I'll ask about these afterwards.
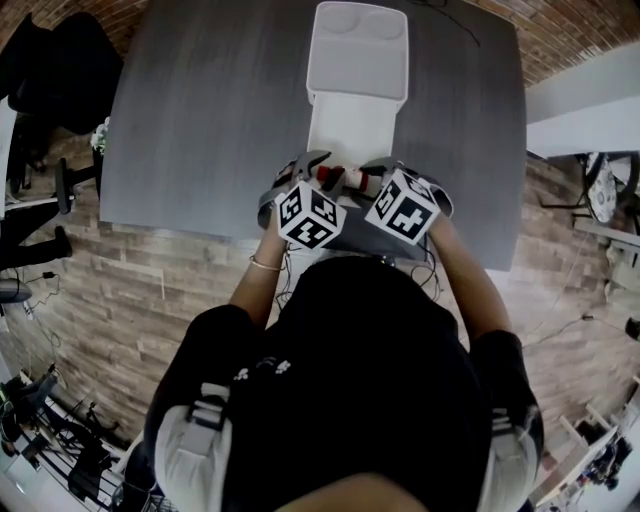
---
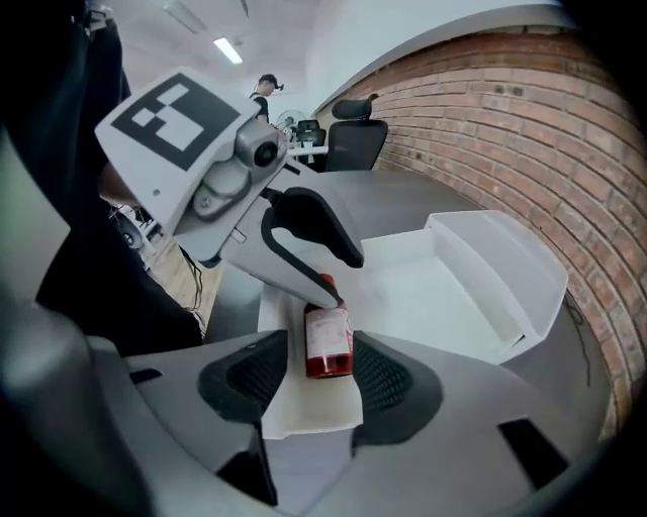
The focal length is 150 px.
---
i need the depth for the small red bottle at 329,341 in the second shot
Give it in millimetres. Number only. 106
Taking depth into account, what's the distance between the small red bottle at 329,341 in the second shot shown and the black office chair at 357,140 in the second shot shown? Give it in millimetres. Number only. 1056
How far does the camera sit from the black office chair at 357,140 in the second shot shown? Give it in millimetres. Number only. 790
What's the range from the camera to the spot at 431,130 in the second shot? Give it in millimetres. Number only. 530
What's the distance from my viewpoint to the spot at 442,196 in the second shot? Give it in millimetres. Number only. 464
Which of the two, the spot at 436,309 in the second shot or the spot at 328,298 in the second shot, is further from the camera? spot at 436,309 in the second shot
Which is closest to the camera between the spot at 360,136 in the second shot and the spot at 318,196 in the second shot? spot at 318,196 in the second shot
